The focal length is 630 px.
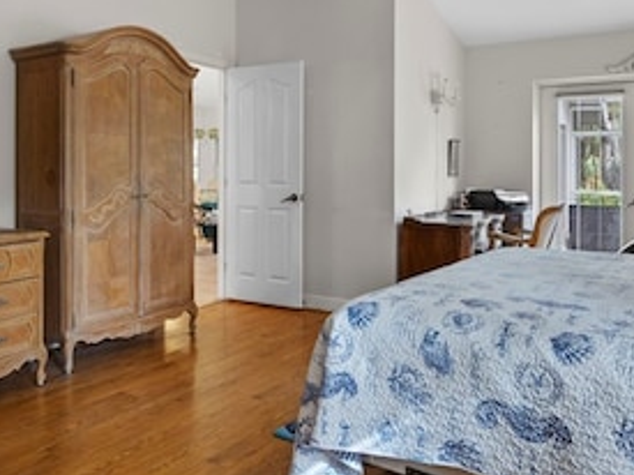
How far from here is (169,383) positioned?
10.7 ft

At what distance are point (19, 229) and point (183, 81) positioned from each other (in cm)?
132

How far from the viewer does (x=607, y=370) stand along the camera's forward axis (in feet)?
4.98

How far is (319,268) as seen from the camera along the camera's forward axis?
15.9 feet

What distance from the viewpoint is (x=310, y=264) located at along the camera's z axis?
16.0ft

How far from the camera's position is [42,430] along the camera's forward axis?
2.72m

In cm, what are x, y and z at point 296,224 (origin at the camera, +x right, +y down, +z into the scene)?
(-16, -12, 487)

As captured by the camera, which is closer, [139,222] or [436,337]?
[436,337]

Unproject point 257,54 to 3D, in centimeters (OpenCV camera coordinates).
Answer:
(-48, -149, 494)

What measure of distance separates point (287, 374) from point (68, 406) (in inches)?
42.7

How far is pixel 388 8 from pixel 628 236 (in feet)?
9.47

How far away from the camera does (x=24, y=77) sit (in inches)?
136

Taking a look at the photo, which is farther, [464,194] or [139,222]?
[464,194]

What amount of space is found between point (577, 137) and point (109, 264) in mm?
4154

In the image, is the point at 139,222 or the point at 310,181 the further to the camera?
the point at 310,181

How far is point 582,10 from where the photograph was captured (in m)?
4.82

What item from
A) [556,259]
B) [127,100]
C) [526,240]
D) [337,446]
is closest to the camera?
[337,446]

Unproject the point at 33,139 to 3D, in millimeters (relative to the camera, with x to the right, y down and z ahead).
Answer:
(-1585, -559, 3453)

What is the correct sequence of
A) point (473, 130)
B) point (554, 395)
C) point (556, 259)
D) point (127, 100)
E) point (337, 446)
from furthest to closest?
point (473, 130) > point (127, 100) > point (556, 259) > point (337, 446) > point (554, 395)

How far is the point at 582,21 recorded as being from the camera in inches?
198

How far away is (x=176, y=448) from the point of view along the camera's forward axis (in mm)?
2548

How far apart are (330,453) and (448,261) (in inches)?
103

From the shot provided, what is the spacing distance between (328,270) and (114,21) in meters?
2.35
